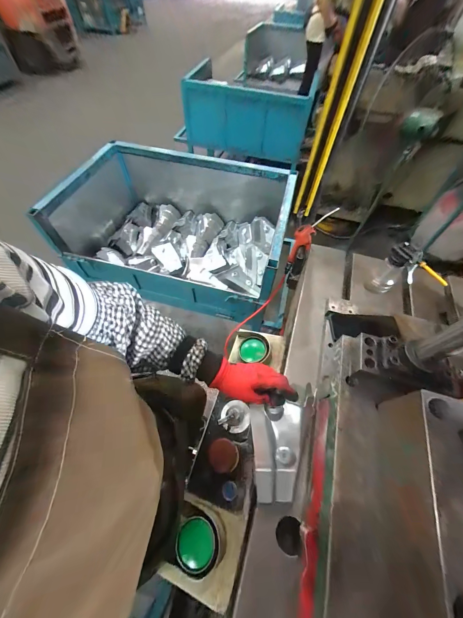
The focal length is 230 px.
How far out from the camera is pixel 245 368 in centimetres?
42.5

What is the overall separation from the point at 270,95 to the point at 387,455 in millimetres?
2360

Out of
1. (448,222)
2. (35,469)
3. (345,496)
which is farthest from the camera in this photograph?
(448,222)

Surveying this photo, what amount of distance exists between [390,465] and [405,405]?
0.09m

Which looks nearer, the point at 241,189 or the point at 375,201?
the point at 241,189

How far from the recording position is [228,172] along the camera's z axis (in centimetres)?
116.5

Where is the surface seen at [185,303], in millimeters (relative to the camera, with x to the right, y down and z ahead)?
(-227, -27, 1149)

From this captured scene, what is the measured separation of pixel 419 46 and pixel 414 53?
0.05m

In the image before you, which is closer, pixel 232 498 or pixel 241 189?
pixel 232 498

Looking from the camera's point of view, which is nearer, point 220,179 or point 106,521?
point 106,521

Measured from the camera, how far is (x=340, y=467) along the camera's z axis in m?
0.37

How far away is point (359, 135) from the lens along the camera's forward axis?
6.530 ft

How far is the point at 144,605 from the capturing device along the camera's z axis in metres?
0.78

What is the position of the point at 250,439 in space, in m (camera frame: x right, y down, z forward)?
(0.040, 0.278, 0.498)

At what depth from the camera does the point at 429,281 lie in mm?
688

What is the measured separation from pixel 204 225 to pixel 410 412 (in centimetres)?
124.8

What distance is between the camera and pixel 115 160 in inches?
48.92

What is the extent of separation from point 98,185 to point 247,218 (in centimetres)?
91.4

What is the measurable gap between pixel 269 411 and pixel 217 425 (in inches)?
5.91

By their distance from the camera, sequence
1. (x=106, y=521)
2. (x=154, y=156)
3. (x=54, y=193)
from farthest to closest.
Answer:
(x=154, y=156) → (x=54, y=193) → (x=106, y=521)

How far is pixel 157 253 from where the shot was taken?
3.855ft

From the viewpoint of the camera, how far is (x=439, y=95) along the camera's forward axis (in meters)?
1.67

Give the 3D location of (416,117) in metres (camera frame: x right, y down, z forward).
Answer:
(1.097, -1.136, 1.389)
